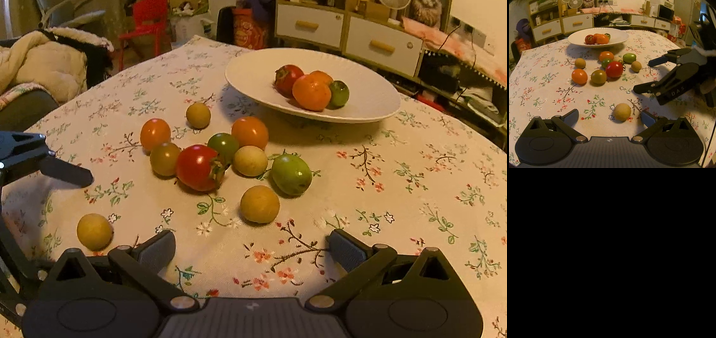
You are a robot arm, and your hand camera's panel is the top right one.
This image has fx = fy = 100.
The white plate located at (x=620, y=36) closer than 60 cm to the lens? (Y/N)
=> Y
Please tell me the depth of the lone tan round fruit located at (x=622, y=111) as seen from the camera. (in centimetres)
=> 13.3
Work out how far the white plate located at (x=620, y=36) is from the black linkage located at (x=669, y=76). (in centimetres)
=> 26.2
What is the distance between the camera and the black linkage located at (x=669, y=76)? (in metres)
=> 0.127
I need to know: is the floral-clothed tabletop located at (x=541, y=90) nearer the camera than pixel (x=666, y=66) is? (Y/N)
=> Y
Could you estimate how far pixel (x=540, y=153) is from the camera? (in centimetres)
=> 3.6
